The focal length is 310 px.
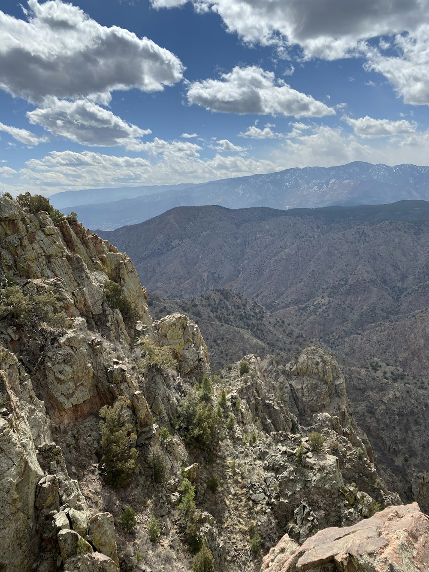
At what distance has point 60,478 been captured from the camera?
1233 cm

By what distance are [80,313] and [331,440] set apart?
2408 centimetres

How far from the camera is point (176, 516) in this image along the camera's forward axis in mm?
16078

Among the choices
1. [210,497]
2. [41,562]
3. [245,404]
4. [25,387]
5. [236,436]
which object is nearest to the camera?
[41,562]

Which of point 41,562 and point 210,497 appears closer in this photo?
point 41,562

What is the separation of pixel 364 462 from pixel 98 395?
75.6 feet

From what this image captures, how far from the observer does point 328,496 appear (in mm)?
20125

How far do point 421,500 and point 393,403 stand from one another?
3137 cm

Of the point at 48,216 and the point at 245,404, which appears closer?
the point at 48,216

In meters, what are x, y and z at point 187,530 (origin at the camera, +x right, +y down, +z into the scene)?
(-1.32, 12.00, 15.34)

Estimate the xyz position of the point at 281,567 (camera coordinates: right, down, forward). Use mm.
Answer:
(2544, 10665, 11844)

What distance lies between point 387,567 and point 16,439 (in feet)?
41.2

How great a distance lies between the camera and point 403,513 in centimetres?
1186

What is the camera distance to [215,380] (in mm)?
44594

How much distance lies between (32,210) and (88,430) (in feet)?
64.2

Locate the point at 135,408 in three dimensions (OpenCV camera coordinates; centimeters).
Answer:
(-473, 731, 1869)

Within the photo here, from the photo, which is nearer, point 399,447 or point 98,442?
point 98,442

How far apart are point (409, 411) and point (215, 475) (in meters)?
69.4

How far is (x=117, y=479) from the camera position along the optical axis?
50.3ft

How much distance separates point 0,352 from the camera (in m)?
14.2

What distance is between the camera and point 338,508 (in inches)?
770

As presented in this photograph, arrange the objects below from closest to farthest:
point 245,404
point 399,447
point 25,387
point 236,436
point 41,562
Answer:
point 41,562 < point 25,387 < point 236,436 < point 245,404 < point 399,447

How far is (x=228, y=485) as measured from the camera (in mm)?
20547
